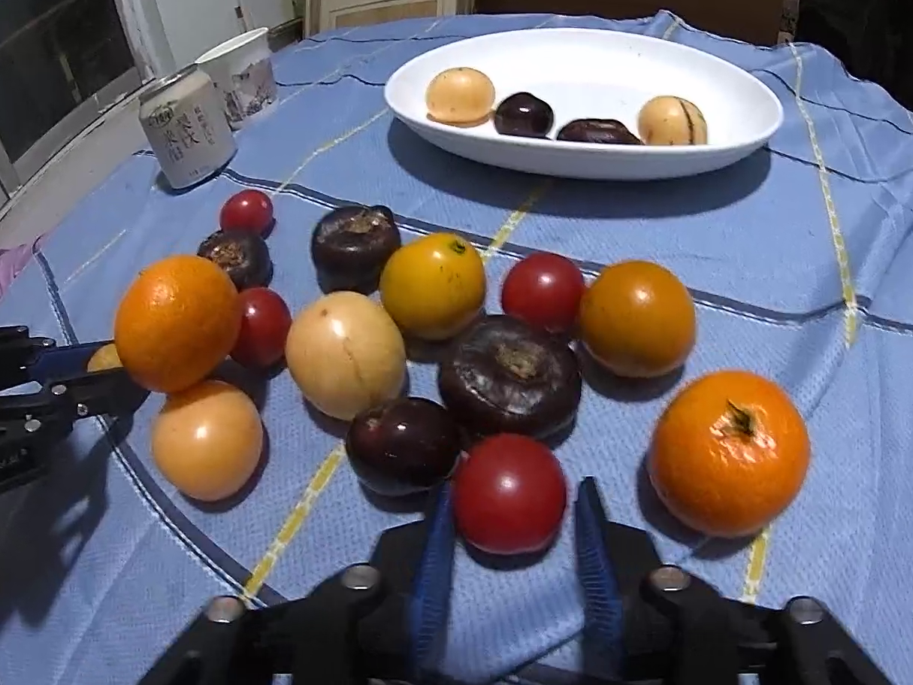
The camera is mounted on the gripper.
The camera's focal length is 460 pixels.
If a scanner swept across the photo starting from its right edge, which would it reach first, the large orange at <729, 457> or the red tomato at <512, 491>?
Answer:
the large orange
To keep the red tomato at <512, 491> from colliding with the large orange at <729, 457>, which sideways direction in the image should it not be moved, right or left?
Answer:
right
